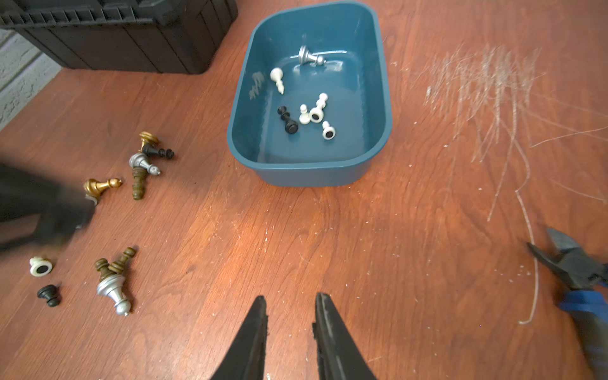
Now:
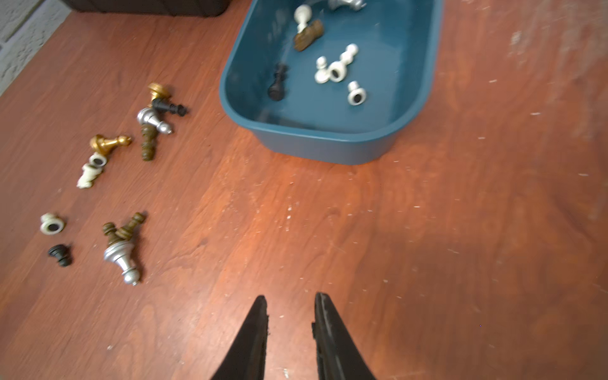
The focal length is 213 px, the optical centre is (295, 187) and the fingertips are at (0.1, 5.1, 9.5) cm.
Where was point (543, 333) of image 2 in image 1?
[463, 312]
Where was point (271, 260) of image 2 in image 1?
[252, 278]
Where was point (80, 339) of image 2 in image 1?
[69, 377]
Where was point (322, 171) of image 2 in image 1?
[292, 198]
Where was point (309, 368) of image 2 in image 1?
[288, 371]
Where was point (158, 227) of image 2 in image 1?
[148, 259]
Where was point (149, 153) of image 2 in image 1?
[140, 192]
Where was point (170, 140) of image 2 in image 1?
[158, 181]
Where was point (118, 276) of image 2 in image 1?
[108, 310]
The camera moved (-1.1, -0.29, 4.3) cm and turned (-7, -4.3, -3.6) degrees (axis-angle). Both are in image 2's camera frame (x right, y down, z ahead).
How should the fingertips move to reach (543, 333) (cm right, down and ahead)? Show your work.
Match in image 1: (463, 312)
Lens distortion: small
With the camera's turn undone = (463, 312) rotated by (7, 4.3, 3.6) degrees = (471, 296)
Parallax in x = 471 − 543 = -72 px
Pixels from centre = 471 − 295 = 176 px
Depth = (focal length × move right − pixels from centre × move ahead) ÷ parallax = (213 × (-1.1) − 176 × 4.3) ÷ (-72) = (-234.3 − 756.8) ÷ (-72) = -991.1 ÷ (-72) = 13.8 cm
Right of the camera ≈ 16.1 cm
Down from the camera ≈ 8.8 cm
Offset = (right, down, depth) − fingertips = (16.1, 8.8, 13.8) − (0.1, 5.1, 9.5) = (16.0, 3.7, 4.3) cm
Would closing now pinch that exact spot? no
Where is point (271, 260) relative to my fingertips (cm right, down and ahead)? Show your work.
Match in image 1: (252, 278)
Lens distortion: small, but non-square pixels can throw off triangulation
Estimated depth ≈ 19.1 cm
Right of the camera ≈ -2.2 cm
Down from the camera ≈ 6.0 cm
Offset = (right, down, depth) − fingertips = (-2.2, 6.0, 19.1) − (0.1, 5.1, 9.5) = (-2.3, 0.9, 9.6) cm
Would closing now pinch that exact spot? no
